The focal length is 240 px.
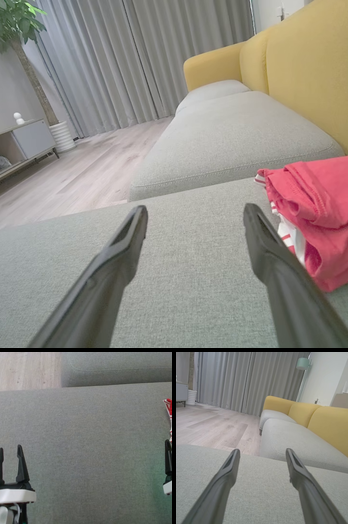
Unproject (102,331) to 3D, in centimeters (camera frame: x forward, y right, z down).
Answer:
(6.2, -2.0, 4.3)

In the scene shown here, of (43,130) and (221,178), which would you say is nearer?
(221,178)

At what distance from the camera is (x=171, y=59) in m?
3.409

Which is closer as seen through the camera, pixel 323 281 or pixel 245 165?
pixel 323 281

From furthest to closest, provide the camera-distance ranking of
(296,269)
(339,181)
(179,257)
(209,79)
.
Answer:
1. (209,79)
2. (179,257)
3. (339,181)
4. (296,269)

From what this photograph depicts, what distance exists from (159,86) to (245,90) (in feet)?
6.993

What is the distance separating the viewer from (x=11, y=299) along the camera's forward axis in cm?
27.0

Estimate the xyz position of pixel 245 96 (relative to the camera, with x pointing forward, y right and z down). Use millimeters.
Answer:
(1256, 372, -406)

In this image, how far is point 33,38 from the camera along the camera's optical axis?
282.5 centimetres

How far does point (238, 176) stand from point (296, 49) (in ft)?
1.984

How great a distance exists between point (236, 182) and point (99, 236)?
0.788 ft

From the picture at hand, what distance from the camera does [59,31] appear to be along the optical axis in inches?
137.25

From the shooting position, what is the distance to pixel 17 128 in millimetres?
2522

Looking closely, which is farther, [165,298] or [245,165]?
[245,165]

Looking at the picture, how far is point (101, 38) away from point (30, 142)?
70.34 inches

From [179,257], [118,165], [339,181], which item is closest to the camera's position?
[339,181]

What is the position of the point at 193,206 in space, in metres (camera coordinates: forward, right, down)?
(0.353, 0.029, 0.048)

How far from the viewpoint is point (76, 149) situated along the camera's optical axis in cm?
325.5

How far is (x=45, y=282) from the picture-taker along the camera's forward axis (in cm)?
27.8

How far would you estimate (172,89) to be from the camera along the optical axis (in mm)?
3564

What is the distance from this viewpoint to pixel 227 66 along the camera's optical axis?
8.283 feet

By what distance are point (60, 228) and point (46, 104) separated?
3269mm

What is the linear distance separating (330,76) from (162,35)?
320.5cm
